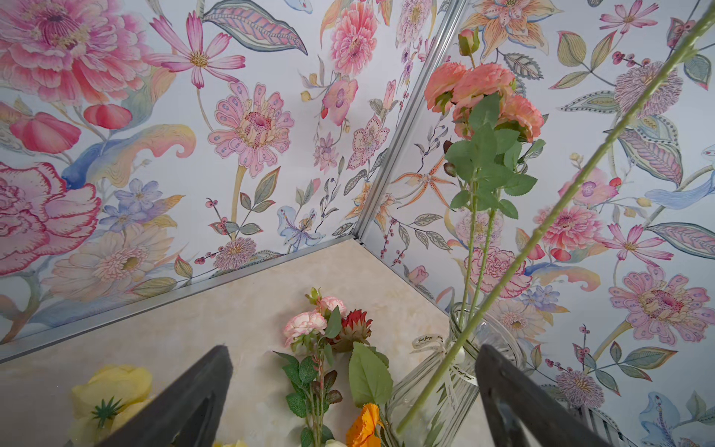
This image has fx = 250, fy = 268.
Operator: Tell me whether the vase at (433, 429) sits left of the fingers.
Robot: No.
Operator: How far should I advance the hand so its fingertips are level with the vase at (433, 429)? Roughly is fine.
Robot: The vase at (433, 429): 0.12 metres.
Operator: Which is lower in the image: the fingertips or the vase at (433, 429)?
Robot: The vase at (433, 429) is lower in the image.
